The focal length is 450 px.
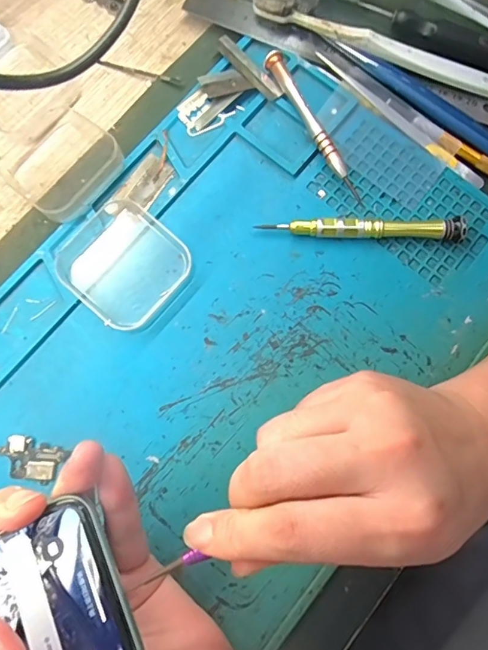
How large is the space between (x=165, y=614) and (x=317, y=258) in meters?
0.202

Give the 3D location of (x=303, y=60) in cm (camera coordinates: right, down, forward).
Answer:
(4.0, -17.6, 29.2)

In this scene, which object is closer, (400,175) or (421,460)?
(421,460)

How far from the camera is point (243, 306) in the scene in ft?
0.891

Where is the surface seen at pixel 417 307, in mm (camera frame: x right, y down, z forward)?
(105, -10, 270)

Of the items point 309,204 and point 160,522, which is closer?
point 160,522

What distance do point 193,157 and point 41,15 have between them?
0.506 feet

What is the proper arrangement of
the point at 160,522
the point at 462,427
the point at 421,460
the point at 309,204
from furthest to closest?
the point at 309,204
the point at 160,522
the point at 462,427
the point at 421,460

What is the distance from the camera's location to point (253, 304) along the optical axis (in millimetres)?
272

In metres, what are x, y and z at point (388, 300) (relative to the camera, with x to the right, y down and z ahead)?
(0.088, -0.015, 0.271)

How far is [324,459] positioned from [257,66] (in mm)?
254

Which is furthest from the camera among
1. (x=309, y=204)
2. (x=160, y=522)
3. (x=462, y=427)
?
(x=309, y=204)

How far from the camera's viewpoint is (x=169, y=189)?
0.918 feet

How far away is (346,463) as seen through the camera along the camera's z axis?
15.9cm

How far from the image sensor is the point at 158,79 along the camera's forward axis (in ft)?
0.963

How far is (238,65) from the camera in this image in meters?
0.287

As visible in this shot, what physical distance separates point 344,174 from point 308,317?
91 mm

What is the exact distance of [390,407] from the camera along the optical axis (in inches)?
6.72

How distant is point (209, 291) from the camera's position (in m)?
0.273

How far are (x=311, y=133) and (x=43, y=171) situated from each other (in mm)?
174

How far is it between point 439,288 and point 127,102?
0.774 ft

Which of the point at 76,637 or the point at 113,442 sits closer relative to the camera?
the point at 76,637

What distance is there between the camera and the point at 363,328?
0.883ft
